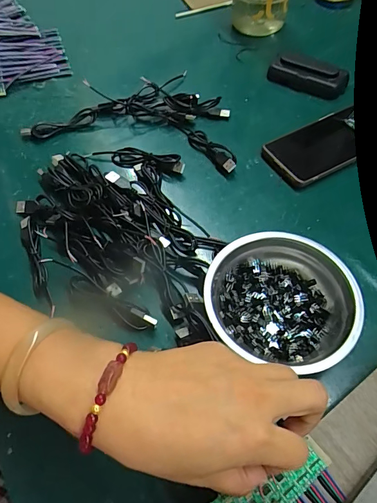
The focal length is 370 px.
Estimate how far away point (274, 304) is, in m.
0.305
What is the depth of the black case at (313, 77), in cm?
50.5
